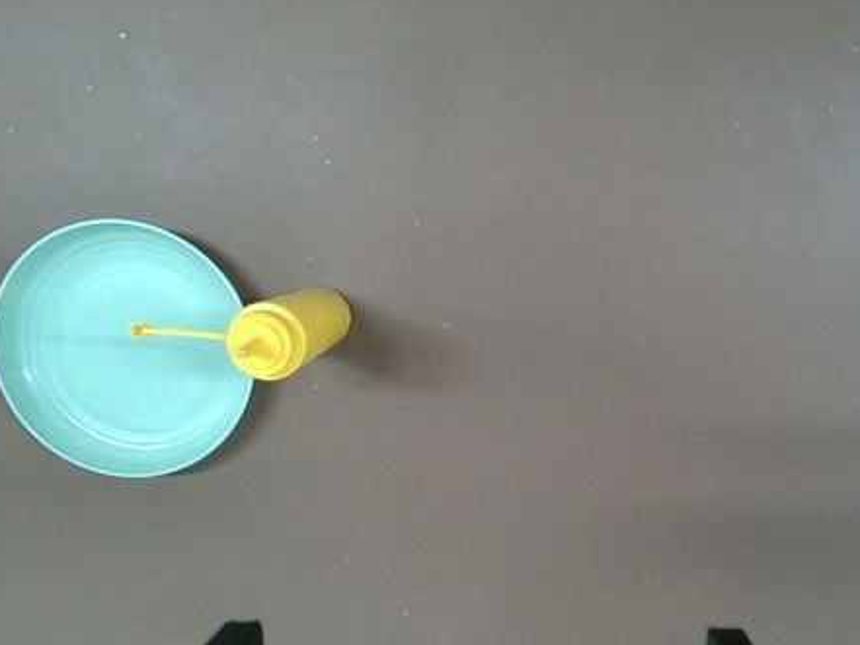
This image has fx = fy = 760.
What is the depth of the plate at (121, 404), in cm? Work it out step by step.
True size ≈ 19.7 cm
Edge pixels: (99, 221), (138, 475)
Size in the image = √((138 - 99)² + (475 - 221)²) = 257 px
Distance from the camera = focal length × true size / size in the image = 760 × 19.7 / 257 = 58.3 cm
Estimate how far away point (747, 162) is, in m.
0.578
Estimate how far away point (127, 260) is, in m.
0.574
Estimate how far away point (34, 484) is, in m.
0.612
